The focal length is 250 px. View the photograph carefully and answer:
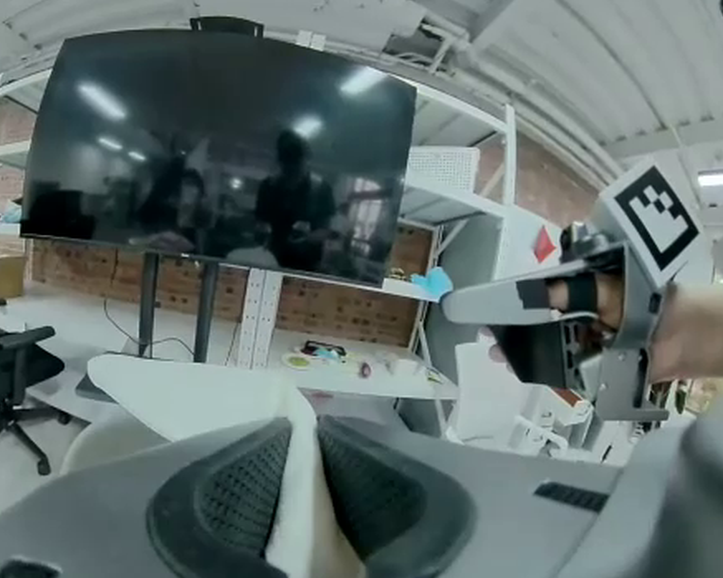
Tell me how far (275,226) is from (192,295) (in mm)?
1031

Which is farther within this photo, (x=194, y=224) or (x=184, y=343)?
(x=184, y=343)

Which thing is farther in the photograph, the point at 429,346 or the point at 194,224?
the point at 429,346

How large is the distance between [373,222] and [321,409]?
3.710 ft

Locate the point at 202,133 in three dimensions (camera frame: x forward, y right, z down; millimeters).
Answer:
(513, -395, -425)

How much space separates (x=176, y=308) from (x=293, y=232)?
3.748ft

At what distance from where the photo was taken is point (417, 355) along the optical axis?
1.606m

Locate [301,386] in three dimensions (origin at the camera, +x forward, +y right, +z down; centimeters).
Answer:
(86.8, -21.3, 36.7)

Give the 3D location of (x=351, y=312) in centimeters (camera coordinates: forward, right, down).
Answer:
(157.6, -6.0, 14.6)

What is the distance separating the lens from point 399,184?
76.0 cm

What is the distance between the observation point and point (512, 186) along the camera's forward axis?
1.063m

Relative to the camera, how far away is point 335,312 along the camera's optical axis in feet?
5.062

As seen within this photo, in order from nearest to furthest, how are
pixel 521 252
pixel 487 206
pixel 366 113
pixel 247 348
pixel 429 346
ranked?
1. pixel 366 113
2. pixel 247 348
3. pixel 487 206
4. pixel 521 252
5. pixel 429 346

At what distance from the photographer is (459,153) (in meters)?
1.035

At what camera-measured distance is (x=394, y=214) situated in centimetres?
77.2

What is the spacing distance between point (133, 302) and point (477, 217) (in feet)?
6.832

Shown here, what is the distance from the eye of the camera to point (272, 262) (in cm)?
65.5

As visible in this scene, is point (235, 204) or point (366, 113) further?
point (366, 113)

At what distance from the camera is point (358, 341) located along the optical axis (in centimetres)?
150.3

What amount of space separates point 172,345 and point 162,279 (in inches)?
24.58

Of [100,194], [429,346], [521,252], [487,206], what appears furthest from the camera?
[429,346]

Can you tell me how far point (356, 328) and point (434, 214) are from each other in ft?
2.706

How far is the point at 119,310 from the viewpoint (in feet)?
3.225
